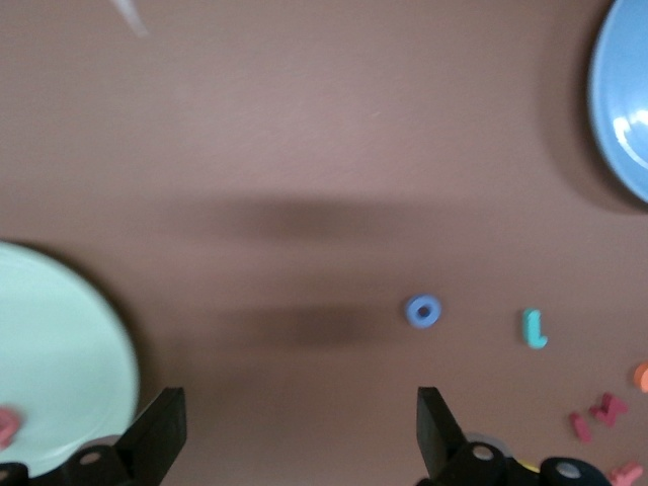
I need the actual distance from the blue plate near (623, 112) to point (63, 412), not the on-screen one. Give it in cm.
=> Around 47.2 centimeters.
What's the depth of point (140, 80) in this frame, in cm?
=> Approximately 25.8 centimeters.
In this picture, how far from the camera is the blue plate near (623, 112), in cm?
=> About 28.1 centimeters.
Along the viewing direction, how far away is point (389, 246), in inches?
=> 11.7 inches, roughly.
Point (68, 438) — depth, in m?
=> Somewhere near 0.299 meters.
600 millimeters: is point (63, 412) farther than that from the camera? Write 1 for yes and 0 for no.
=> 0
